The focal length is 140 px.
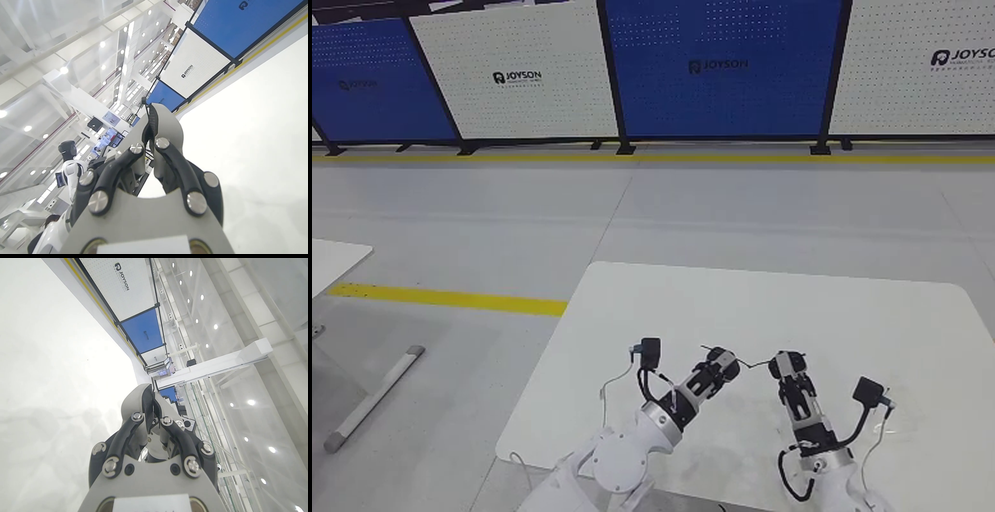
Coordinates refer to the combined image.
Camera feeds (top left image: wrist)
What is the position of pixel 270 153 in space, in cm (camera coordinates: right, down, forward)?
(18.3, 4.1, 20.6)

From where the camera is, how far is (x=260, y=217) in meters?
0.173

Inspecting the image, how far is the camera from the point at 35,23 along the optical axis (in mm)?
3487

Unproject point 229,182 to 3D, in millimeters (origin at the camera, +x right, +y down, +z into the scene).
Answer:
(136, 98, 240)

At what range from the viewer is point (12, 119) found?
14.425 ft

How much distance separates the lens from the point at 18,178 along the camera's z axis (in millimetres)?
5383

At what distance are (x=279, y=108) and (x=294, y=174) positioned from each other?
5.06 inches

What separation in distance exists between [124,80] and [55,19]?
11.193 ft

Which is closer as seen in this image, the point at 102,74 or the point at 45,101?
the point at 45,101

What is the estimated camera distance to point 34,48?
3884mm

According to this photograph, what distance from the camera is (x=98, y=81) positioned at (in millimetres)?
6415

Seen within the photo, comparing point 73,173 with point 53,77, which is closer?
point 73,173

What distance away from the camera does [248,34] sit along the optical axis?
1726 millimetres

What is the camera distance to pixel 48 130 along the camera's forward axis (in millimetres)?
5961

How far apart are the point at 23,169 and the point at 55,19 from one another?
6044 millimetres

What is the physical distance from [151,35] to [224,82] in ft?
20.055

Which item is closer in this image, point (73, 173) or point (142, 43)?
point (73, 173)

